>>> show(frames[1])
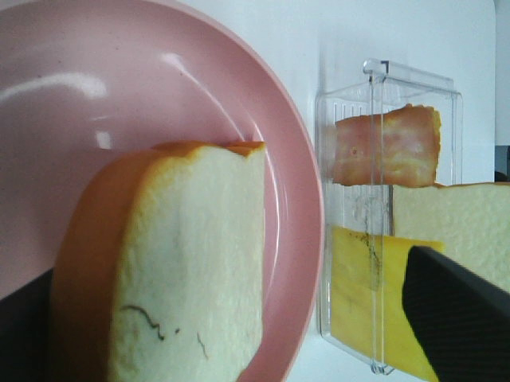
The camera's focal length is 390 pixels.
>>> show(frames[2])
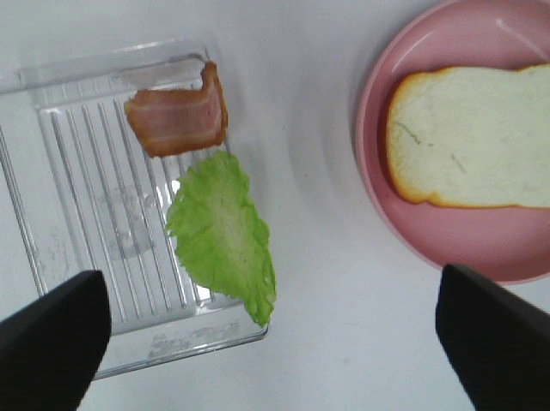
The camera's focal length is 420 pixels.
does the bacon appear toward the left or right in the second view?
Left

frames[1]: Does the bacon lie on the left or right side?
Right

